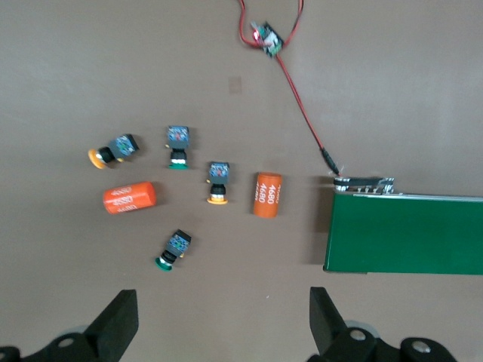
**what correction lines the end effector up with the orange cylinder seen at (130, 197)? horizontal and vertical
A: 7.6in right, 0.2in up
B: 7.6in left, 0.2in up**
B: 7.6in left, 0.2in up

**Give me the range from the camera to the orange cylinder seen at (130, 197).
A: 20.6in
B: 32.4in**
A: 20.6in

